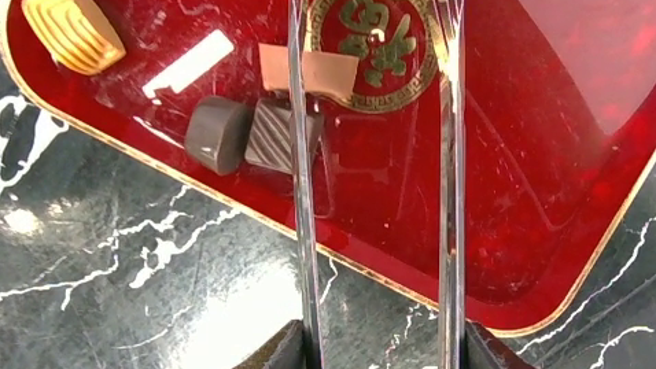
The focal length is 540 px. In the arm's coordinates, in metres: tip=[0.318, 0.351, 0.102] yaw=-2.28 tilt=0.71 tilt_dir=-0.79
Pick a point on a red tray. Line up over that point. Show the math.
Red tray: at (596, 26)
Spot straight below the gripper: (372, 283)
Error right in the picture ≈ 0.092 m
Error up in the picture ≈ 0.103 m
Picture right, in the arm's axes = (cos(yaw), sin(yaw)) = (cos(-2.28), sin(-2.28)) = (-0.651, -0.759)
Picture up, in the arm's axes = (-sin(yaw), cos(yaw)) = (0.759, -0.651)
Move = error right × picture right + error up × picture up = 0.092 × (-0.651, -0.759) + 0.103 × (0.759, -0.651) = (0.018, -0.137) m
Target = tip + move = (0.318, 0.351) + (0.018, -0.137) = (0.336, 0.214) m
Length of the move = √(0.018² + (-0.137)²) = 0.138 m
Lined up to begin with (within 0.02 m)? 0.138 ≥ 0.02, so no
